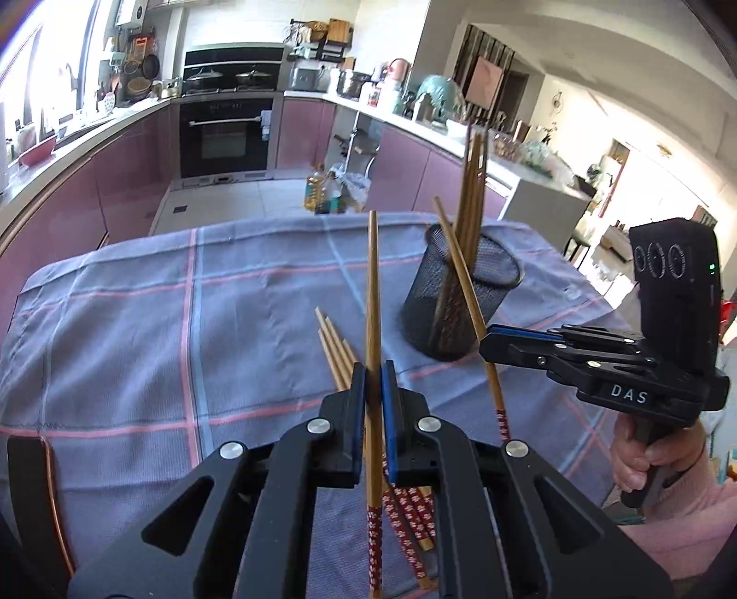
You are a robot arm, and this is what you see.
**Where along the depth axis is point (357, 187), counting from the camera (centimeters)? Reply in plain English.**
The depth of point (357, 187) is 159.5cm.

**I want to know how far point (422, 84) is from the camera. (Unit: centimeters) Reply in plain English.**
From the viewpoint of this photo, point (422, 84) is 135.6cm away.

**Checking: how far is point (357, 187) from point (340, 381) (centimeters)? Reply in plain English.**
Point (340, 381) lies at a distance from point (357, 187) of about 156.4cm.

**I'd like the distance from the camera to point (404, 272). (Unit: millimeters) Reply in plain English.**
Point (404, 272) appears at a camera distance of 327mm.

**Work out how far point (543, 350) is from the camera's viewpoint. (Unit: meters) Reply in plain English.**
Looking through the camera, point (543, 350) is about 0.132m away.

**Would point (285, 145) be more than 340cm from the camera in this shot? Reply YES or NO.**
NO

